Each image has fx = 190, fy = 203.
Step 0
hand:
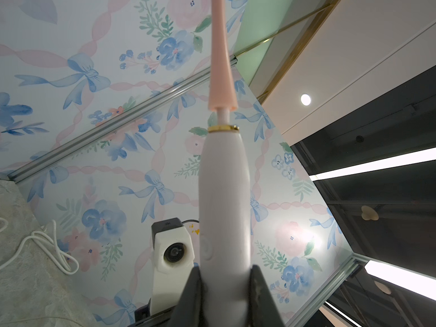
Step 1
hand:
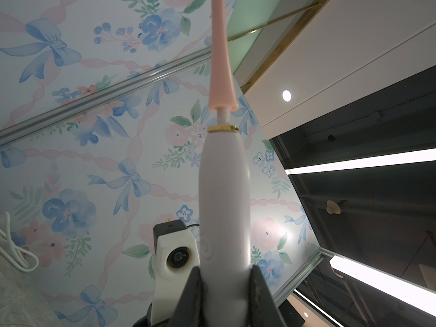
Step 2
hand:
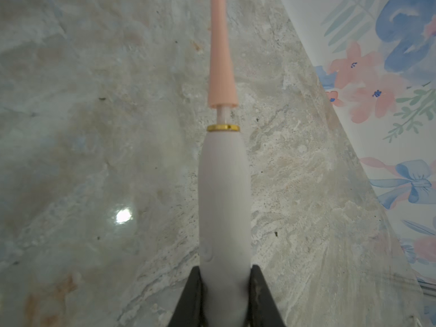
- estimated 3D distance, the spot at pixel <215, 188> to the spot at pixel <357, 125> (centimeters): 43.0
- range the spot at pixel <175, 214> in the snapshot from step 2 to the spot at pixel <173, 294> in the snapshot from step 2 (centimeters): 5.1
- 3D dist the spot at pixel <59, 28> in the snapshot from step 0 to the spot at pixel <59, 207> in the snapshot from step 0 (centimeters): 54.9
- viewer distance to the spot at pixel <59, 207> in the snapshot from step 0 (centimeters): 69.2
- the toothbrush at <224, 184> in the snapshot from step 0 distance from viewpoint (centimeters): 7.4
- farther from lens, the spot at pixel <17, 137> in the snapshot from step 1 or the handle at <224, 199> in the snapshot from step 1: spot at pixel <17, 137> in the snapshot from step 1
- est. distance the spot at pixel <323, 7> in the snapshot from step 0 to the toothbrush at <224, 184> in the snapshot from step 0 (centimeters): 171.3
